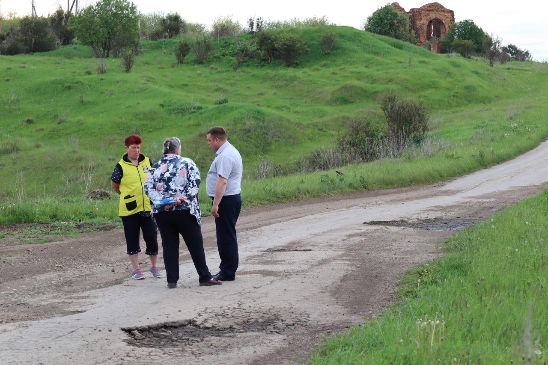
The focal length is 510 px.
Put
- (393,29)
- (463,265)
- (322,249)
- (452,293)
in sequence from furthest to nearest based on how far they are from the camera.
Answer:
(393,29) > (322,249) > (463,265) > (452,293)

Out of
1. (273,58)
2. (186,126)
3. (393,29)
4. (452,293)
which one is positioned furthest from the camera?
(393,29)

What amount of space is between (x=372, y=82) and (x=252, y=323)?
1590 inches

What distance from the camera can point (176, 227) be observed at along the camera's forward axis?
20.6 feet

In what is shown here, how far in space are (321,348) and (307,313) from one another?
104 cm

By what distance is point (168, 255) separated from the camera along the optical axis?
6266 millimetres

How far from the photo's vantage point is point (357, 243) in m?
8.77

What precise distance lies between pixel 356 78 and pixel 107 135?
2230 centimetres

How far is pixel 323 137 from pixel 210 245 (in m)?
24.1

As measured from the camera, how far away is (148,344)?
170 inches

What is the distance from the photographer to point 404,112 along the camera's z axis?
84.8 feet

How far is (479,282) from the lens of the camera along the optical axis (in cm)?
505

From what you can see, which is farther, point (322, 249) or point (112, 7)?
point (112, 7)

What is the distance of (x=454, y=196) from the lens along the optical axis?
1477 cm

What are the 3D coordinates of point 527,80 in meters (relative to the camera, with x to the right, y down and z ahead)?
(25.46, -10.23, 51.59)

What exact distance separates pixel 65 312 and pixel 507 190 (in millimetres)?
13510

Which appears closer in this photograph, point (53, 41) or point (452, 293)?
point (452, 293)

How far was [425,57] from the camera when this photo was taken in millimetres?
52938

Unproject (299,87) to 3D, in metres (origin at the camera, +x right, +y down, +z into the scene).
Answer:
(2.21, -8.14, 43.81)

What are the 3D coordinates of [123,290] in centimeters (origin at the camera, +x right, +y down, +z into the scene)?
(-180, 129, 617)

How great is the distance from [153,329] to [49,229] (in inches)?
266

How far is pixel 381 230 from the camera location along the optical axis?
32.8 feet

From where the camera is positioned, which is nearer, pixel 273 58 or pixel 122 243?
pixel 122 243
